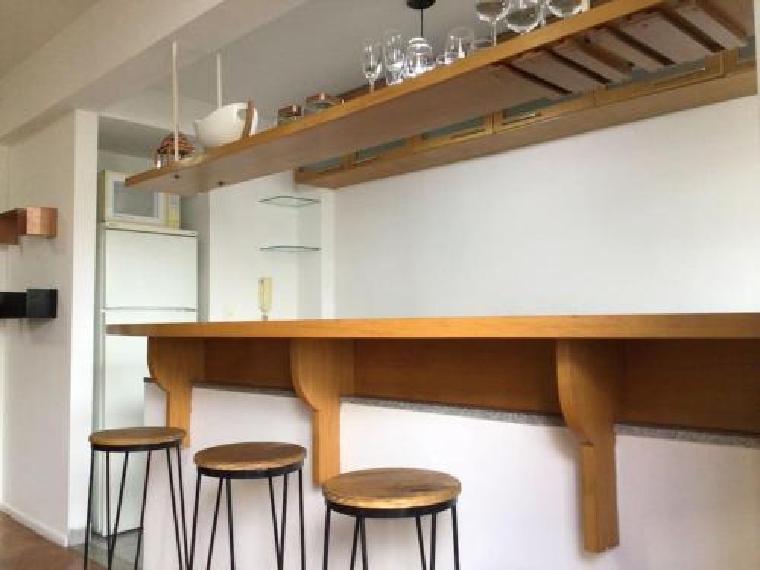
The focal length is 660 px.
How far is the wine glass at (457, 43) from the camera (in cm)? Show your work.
Edge pixels: (459, 27), (459, 59)
Real size ≈ 10.0 cm
Size in pixels = 59 − 27 = 32 px
Distance = focal length × real size ÷ size in pixels = 660 × 10.0 ÷ 32 = 206.2 cm
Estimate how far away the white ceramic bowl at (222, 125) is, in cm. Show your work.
Edge pixels: (196, 137), (257, 111)
Real size ≈ 27.6 cm
Size in pixels = √((257 − 196)² + (137 − 111)²) = 66 px
Distance = focal length × real size ÷ size in pixels = 660 × 27.6 ÷ 66 = 276.0 cm
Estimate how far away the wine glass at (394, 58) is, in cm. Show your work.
Edge pixels: (393, 33), (393, 84)
Real size ≈ 16.9 cm
Size in pixels = 84 − 33 = 51 px
Distance = focal length × real size ÷ size in pixels = 660 × 16.9 ÷ 51 = 218.7 cm
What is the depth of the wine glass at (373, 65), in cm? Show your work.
Edge pixels: (372, 43), (372, 92)
Real size ≈ 16.9 cm
Size in pixels = 92 − 43 = 49 px
Distance = focal length × real size ÷ size in pixels = 660 × 16.9 ÷ 49 = 227.6 cm
